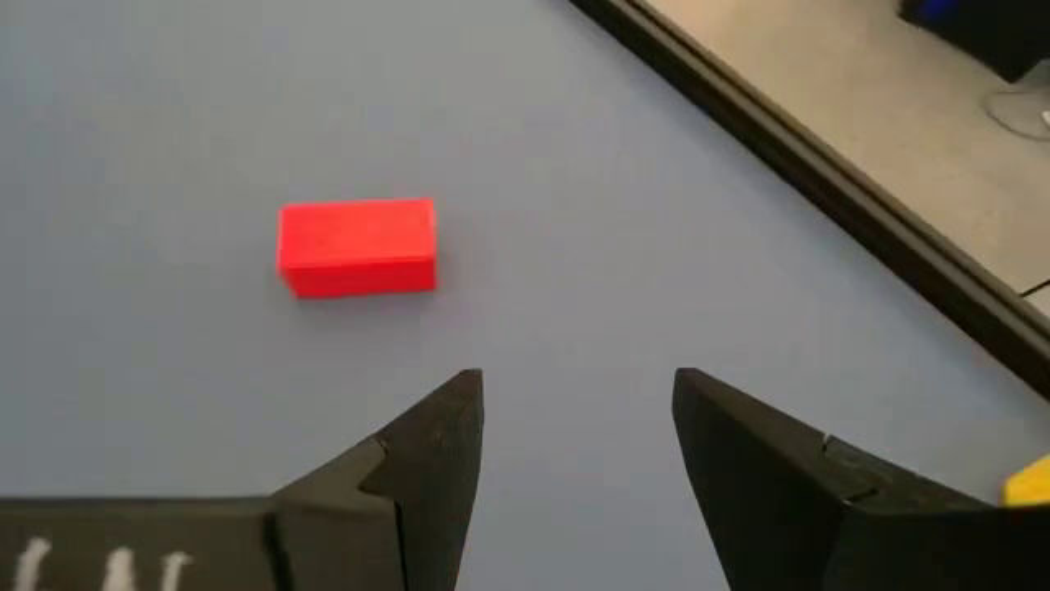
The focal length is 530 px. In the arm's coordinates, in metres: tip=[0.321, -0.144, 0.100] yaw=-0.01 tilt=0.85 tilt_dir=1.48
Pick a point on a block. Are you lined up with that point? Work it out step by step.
Block: pixel (356, 247)
Going straight down, the gripper lands at: (529, 477)
Offset right in the image ≈ -0.071 m
Offset up in the image ≈ 0.081 m
Image right, in the arm's axes = (cos(yaw), sin(yaw)) = (cos(-0.01), sin(-0.01)) = (1.000, -0.010)
Image up, in the arm's axes = (-sin(yaw), cos(yaw)) = (0.010, 1.000)
Move = offset right × image right + offset up × image up = -0.071 × (1.000, -0.010) + 0.081 × (0.010, 1.000) = (-0.070, 0.082) m
Goal = tip + move = (0.321, -0.144) + (-0.070, 0.082) = (0.251, -0.062) m
Distance to move = √((-0.070)² + 0.082²) = 0.108 m
Lined up (within 0.02 m)? 0.108 ≥ 0.02, so no
